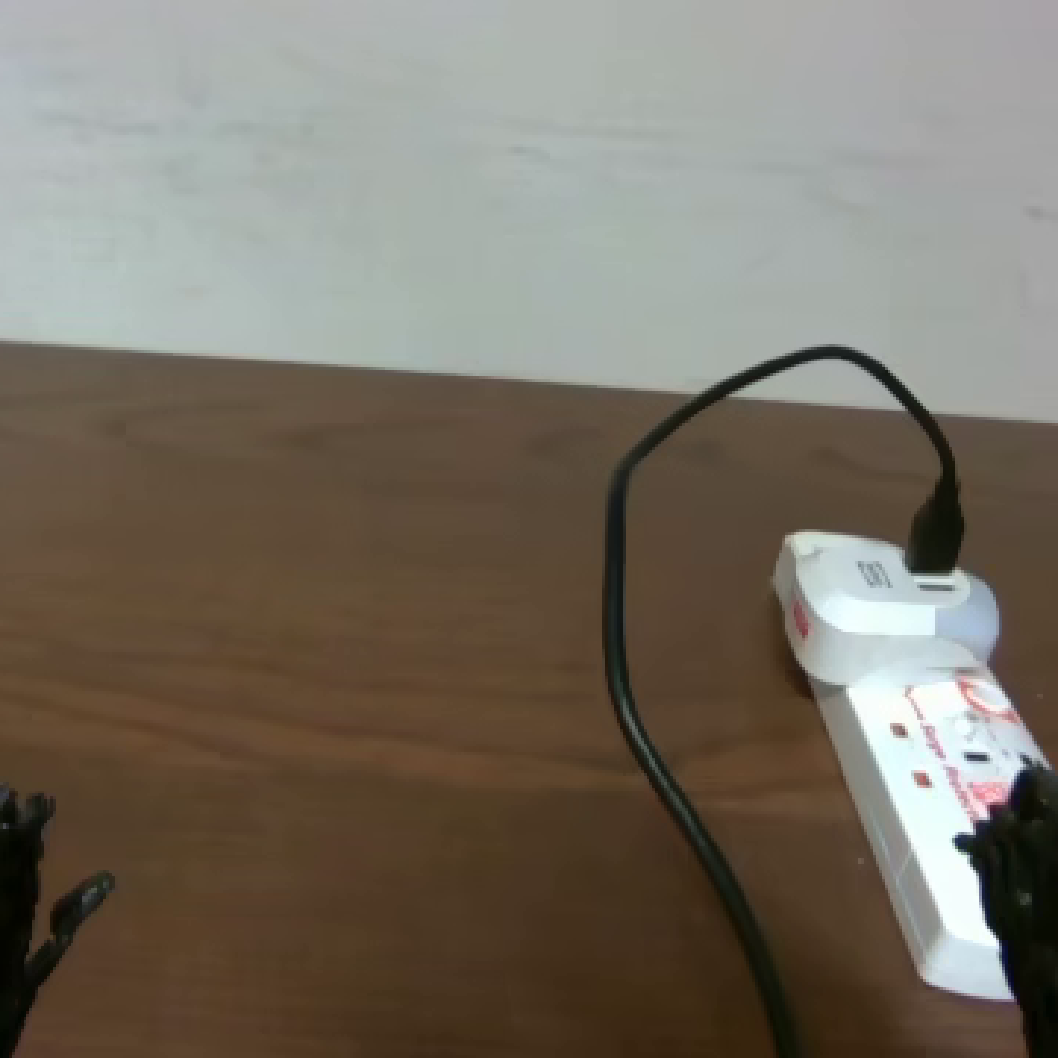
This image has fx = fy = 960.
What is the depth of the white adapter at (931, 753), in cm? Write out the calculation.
Physical span: about 6.5 cm
Edges: (848, 787), (1018, 720)
Span in the image = sqrt((1018 - 848)^2 + (787 - 720)^2) = 183 px
Depth = focal length * physical span / span in the image = 960 * 6.5 / 183 = 34.1 cm
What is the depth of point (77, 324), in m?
0.620
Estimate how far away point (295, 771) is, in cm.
32.4
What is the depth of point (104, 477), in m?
0.489
